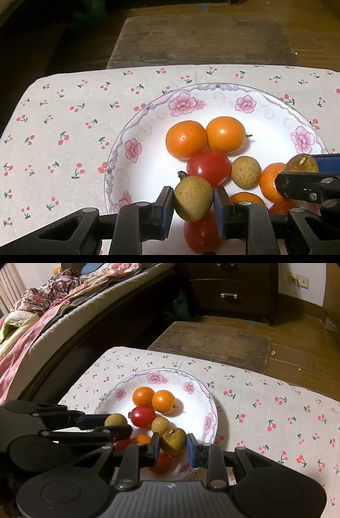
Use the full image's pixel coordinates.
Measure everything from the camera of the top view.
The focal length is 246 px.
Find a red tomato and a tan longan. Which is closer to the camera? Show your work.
Red tomato: at (209, 168), depth ~ 18.8 cm
Tan longan: at (194, 198), depth ~ 14.4 cm
Depths: 14.4 < 18.8
Answer: tan longan
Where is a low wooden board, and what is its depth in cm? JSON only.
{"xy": [203, 37], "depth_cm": 35.3}
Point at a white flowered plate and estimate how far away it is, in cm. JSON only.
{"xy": [131, 126], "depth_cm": 20.7}
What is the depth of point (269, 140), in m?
0.23
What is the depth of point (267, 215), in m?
0.09
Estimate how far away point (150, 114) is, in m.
0.22
